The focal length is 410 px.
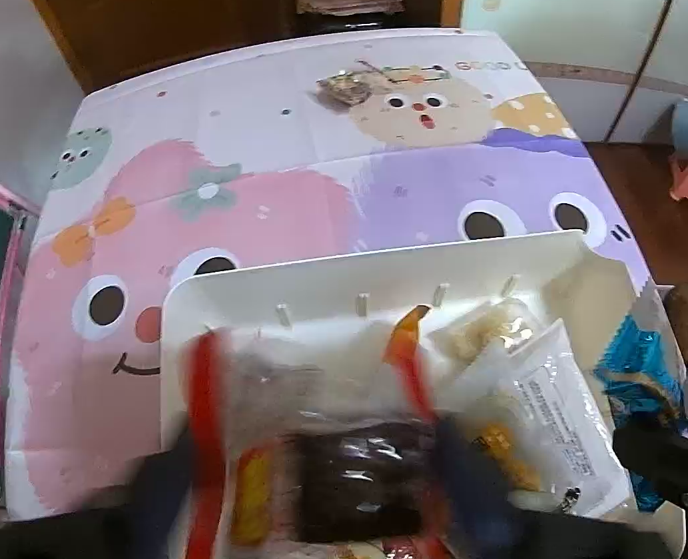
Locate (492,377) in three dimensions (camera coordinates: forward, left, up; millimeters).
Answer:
(246, -96, -61)

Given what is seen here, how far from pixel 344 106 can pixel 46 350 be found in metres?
0.413

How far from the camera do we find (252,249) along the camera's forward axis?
0.357m

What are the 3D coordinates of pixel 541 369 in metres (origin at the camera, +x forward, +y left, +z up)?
(0.236, -0.127, -0.055)

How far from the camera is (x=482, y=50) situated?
506 millimetres

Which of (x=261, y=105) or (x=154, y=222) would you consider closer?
(x=154, y=222)

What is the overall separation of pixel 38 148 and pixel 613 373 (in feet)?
4.983

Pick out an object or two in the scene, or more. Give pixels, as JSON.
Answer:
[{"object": "brown cake packet", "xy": [357, 486]}]

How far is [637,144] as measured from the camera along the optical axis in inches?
53.55

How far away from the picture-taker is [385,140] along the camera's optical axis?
1.360ft

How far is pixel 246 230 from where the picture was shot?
368 millimetres

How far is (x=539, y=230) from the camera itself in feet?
1.170

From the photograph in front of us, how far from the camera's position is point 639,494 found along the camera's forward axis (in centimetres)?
10.1

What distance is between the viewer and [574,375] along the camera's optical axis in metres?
0.230

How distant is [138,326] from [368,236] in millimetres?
218

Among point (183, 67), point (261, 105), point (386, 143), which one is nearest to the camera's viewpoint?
point (386, 143)

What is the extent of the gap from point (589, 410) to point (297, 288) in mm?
212

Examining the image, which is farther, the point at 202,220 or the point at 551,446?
the point at 202,220
